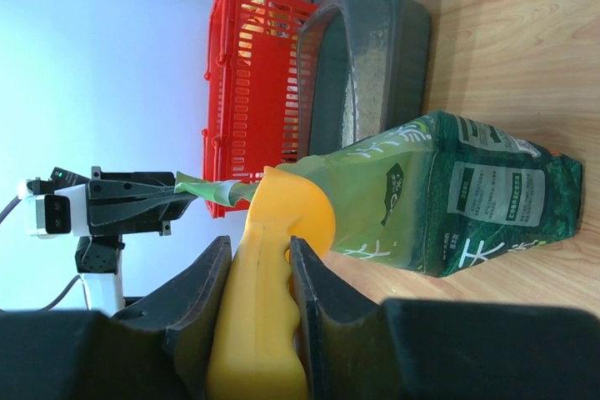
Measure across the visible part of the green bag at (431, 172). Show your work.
Actual size ≈ 13.0 cm
Endpoints: (415, 120), (462, 268)
Apparent size = sqrt((462 - 415)^2 + (268 - 120)^2) = 155 px
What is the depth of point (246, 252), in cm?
12.9
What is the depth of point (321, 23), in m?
0.588
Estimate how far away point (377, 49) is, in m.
0.434
